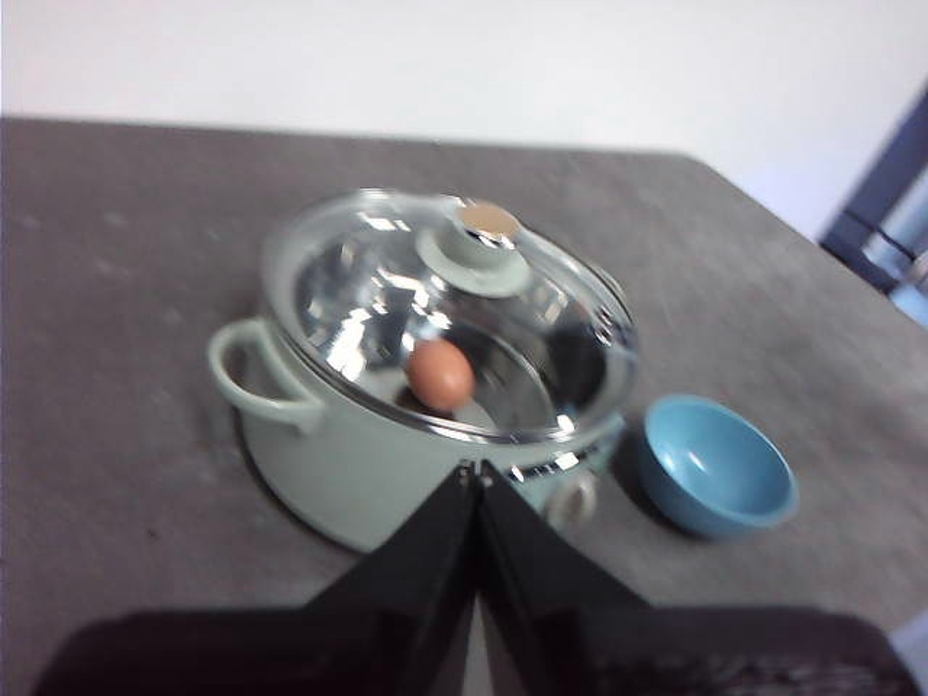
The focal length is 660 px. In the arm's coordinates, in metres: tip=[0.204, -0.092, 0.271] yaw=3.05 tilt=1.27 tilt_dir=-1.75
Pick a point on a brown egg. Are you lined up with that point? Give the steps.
Brown egg: pixel (438, 373)
Where the gripper would land if lowered straight down: below the image
Gap right in the image ~ 0.026 m
Gap up in the image ~ 0.244 m
Image right, in the arm's axes = (cos(yaw), sin(yaw)) = (cos(3.05), sin(3.05)) = (-0.996, 0.091)
Image up, in the arm's axes = (-sin(yaw), cos(yaw)) = (-0.091, -0.996)
Move = gap right * image right + gap up * image up = 0.026 * (-0.996, 0.091) + 0.244 * (-0.091, -0.996) = (-0.048, -0.241) m
Target = tip + move = (0.204, -0.092) + (-0.048, -0.241) = (0.156, -0.333) m
Length of the move = sqrt((-0.048)**2 + (-0.241)**2) = 0.246 m
Lined up (within 0.02 m)? 0.246 >= 0.02, so no
